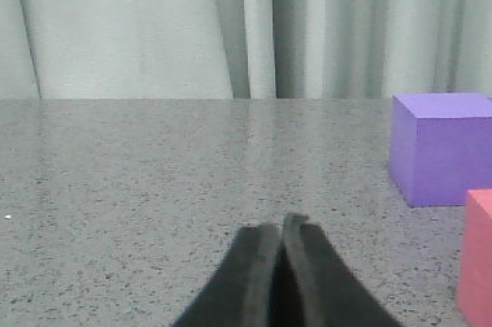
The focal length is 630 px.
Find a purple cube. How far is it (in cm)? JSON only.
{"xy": [451, 138], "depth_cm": 39.4}
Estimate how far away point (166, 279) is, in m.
0.323
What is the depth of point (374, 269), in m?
0.334
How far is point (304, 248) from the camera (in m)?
0.103
